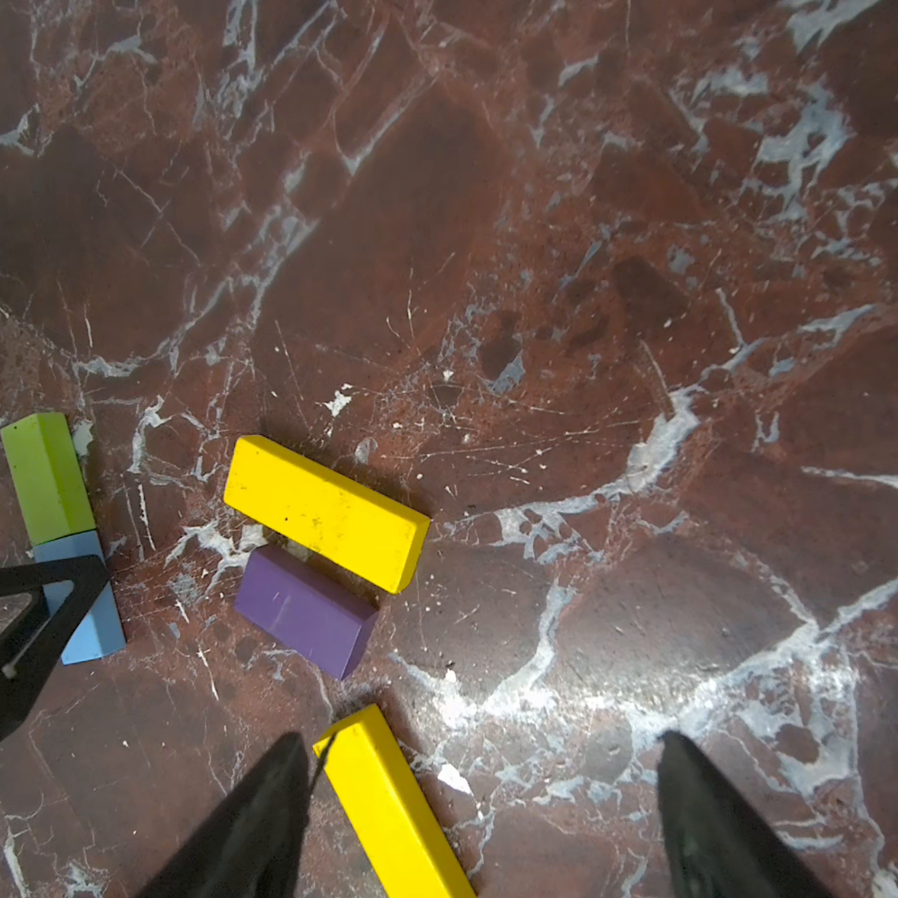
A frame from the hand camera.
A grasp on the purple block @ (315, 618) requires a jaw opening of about 3.4 centimetres.
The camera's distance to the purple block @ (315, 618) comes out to 22.3 centimetres.
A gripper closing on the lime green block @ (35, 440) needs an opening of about 3.4 centimetres.
